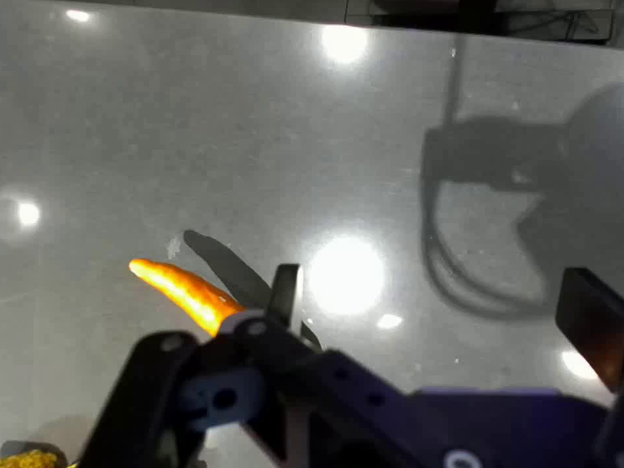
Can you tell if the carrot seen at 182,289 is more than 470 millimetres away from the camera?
no

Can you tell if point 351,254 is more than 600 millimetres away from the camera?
no

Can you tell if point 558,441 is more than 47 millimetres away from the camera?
yes

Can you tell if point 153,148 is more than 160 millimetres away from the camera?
yes

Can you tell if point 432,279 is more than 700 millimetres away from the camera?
no

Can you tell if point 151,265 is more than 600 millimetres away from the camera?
no

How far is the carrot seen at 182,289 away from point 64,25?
Around 230 millimetres.

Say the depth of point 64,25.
383 millimetres or so.

